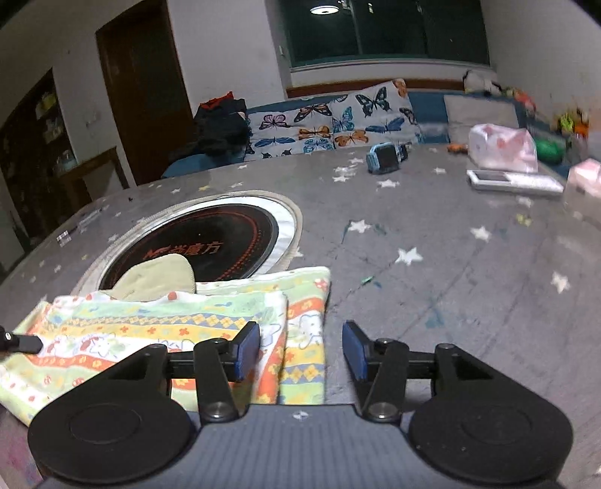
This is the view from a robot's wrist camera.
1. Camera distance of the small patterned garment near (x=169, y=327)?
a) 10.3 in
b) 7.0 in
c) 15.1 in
b) 7.0 in
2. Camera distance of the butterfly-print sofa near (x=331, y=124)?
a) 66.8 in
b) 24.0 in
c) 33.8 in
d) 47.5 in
a) 66.8 in
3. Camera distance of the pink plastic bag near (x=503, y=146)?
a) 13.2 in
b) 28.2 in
a) 13.2 in
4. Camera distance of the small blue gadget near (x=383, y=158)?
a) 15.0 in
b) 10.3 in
a) 15.0 in
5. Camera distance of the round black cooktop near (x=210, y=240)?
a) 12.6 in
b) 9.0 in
a) 12.6 in
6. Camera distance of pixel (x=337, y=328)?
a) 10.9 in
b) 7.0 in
b) 7.0 in
